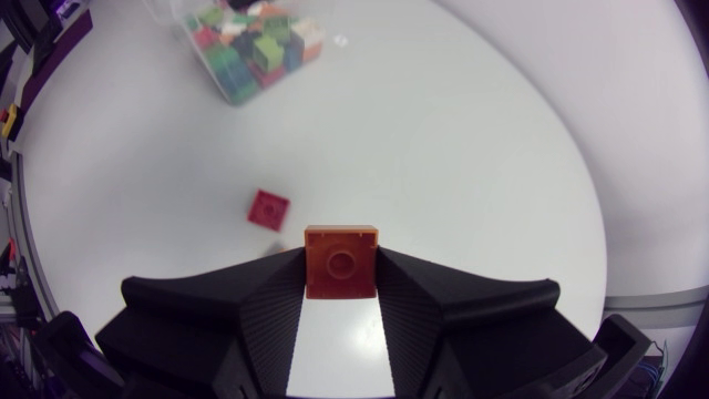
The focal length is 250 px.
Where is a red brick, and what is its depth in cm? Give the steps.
Pixel: (267, 207)
Edges: (262, 226), (273, 194)
Size in the image = sqrt((273 - 262)^2 + (226 - 194)^2) = 34 px
Physical size ≈ 3.0 cm
Distance = focal length * physical size / size in the image = 250 * 3.0 / 34 = 22.1 cm
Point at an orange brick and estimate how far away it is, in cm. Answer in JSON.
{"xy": [340, 272], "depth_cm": 10.2}
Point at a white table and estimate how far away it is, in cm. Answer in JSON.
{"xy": [476, 166], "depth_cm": 28.7}
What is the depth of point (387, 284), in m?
0.083
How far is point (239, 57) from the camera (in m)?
0.196
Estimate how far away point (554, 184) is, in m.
0.305
